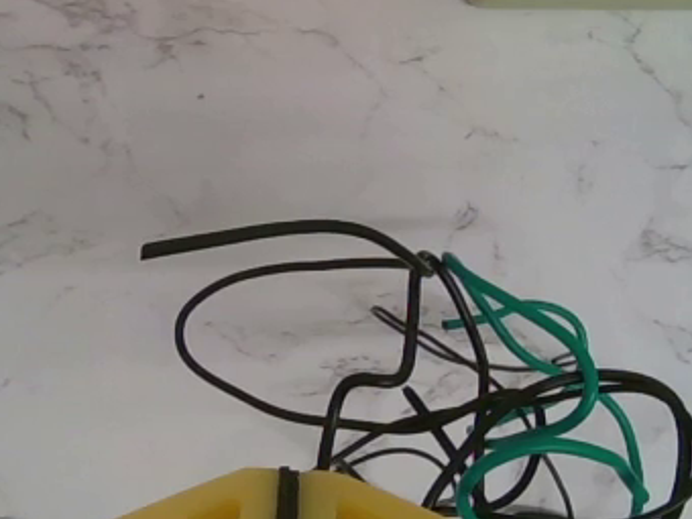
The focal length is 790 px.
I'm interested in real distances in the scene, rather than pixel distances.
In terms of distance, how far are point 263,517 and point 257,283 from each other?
0.228 meters

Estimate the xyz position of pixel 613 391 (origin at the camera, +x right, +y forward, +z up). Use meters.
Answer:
(0.109, 0.334, -0.054)

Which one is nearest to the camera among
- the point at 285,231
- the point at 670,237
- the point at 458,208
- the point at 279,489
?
the point at 279,489

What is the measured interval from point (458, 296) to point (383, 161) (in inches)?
2.46

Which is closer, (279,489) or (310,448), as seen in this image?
(279,489)

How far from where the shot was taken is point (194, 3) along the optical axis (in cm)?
32.0

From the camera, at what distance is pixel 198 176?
0.307 meters

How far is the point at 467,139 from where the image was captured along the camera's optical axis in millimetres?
341

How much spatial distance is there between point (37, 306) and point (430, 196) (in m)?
0.161

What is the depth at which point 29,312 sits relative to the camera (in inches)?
11.01

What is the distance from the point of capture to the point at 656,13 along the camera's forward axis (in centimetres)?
38.0

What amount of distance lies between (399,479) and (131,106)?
17.7 centimetres

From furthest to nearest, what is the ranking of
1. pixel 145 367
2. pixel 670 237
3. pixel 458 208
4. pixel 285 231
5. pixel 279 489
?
pixel 670 237 > pixel 458 208 > pixel 285 231 > pixel 145 367 > pixel 279 489

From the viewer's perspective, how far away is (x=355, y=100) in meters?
0.330

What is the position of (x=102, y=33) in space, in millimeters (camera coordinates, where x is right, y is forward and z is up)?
(-96, 307, 89)

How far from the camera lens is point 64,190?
291mm

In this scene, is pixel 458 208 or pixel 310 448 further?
pixel 458 208

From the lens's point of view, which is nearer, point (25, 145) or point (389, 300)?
point (25, 145)

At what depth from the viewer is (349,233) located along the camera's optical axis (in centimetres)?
31.7

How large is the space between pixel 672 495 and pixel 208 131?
0.784 ft

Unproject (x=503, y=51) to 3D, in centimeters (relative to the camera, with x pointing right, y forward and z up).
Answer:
(6.8, 35.4, 9.1)

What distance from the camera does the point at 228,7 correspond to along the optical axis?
1.060ft

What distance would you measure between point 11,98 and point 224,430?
0.489 ft
